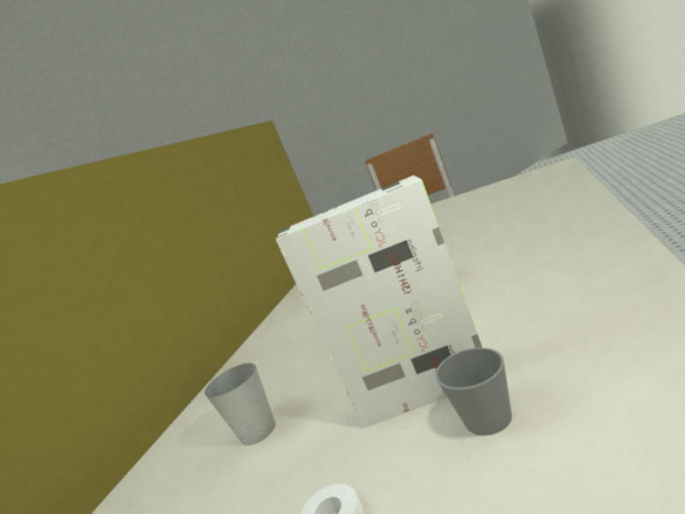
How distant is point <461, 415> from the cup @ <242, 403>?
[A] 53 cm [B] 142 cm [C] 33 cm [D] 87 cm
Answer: [C] 33 cm
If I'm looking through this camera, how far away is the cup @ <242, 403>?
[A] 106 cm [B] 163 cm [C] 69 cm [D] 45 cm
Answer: [C] 69 cm
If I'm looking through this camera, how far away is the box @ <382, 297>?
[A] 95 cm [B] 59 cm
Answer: [B] 59 cm
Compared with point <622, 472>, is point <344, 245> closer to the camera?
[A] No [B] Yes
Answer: [A] No
